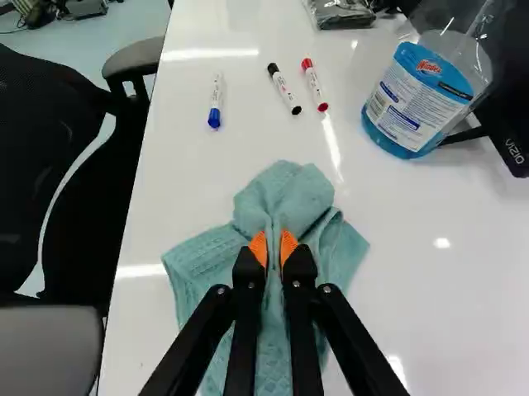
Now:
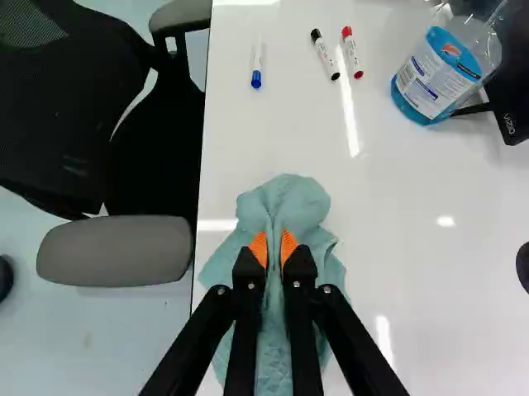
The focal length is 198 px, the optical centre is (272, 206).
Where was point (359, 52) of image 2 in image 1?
[322, 83]
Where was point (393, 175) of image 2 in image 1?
[378, 225]
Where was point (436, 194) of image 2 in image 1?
[439, 247]
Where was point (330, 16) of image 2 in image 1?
[289, 50]
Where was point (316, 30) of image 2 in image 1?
[272, 65]
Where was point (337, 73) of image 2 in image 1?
[298, 107]
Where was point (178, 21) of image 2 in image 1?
[132, 65]
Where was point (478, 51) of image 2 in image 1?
[464, 65]
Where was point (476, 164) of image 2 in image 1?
[480, 202]
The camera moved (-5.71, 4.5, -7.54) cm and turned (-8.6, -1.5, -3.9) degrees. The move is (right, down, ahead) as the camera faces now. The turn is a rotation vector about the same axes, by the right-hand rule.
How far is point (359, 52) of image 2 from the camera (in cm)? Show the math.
Same point in image 1: (322, 83)
Lens distortion: small
With the camera's turn undone = (322, 83) rotated by (8.6, 1.5, 3.9) degrees = (344, 41)
Disparity in x = 344 − 359 = -15 px
Pixels from centre = 344 − 272 = 72 px
Depth = (focal length × move right − pixels from centre × move ahead) ÷ disparity = (198 × (-5.71) − 72 × (-7.54)) ÷ (-15) = (-1130.58 − (-542.88)) ÷ (-15) = -587.7 ÷ (-15) = 39.2 cm
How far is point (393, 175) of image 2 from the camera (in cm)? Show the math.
Same point in image 1: (378, 225)
Lens distortion: small
With the camera's turn undone = (378, 225) rotated by (8.6, 1.5, 3.9) degrees = (384, 203)
Disparity in y = 203 − 175 = 28 px
Pixels from centre = 203 − 206 = -3 px
Depth = (focal length × move down − pixels from centre × move ahead) ÷ disparity = (198 × 4.5 − (-3) × (-7.54)) ÷ 28 = (891 − 22.62) ÷ 28 = 868.38 ÷ 28 = 31.0 cm
